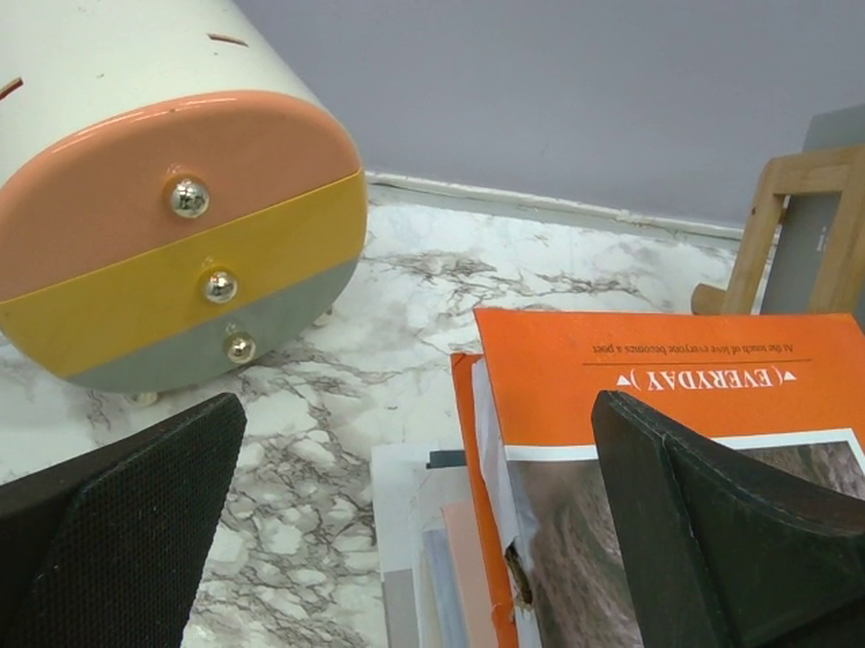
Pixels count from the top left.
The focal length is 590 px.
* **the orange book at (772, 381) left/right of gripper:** Right
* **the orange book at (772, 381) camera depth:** 22 centimeters
